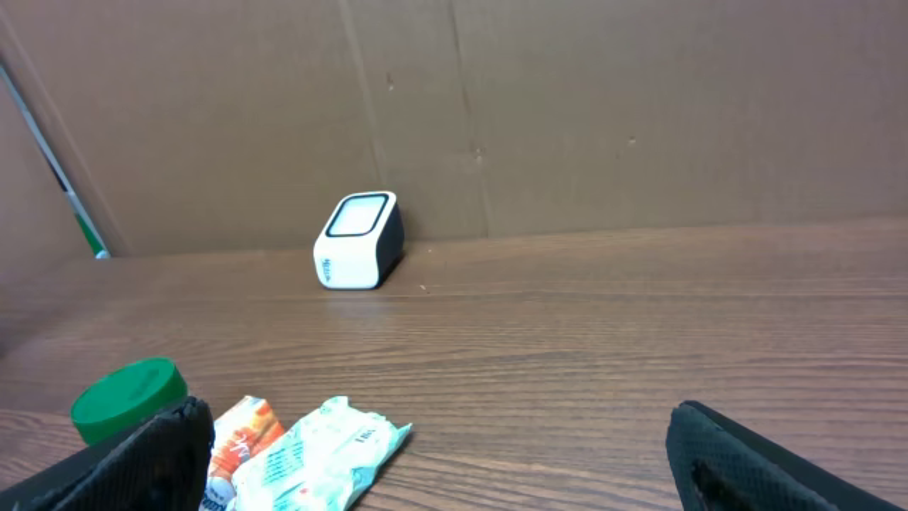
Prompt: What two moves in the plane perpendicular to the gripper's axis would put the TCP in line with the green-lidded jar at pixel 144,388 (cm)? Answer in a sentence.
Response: The sideways and vertical offset from the gripper's axis to the green-lidded jar at pixel 144,388 is 21.2 cm to the left and 14.4 cm down.

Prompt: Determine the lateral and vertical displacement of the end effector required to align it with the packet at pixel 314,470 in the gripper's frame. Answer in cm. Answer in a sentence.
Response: The alignment correction needed for the packet at pixel 314,470 in the tool frame is 9.0 cm to the left and 18.3 cm down.

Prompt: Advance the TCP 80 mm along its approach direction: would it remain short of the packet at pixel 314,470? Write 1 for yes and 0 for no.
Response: 1

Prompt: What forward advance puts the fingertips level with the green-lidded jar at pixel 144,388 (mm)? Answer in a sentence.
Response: In the gripper's forward direction, the gap from the tips to the green-lidded jar at pixel 144,388 measures 174 mm.

